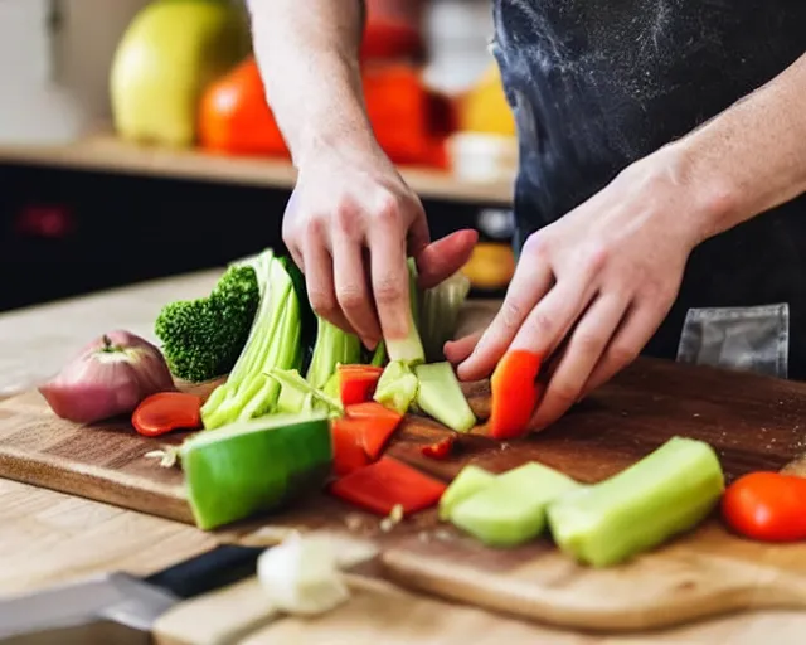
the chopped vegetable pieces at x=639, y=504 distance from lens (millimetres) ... 1255
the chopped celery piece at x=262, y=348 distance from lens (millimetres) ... 1583
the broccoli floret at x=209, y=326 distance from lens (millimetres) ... 1589
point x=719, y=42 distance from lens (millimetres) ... 1616
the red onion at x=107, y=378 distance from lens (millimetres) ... 1475
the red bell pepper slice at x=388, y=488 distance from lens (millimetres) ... 1329
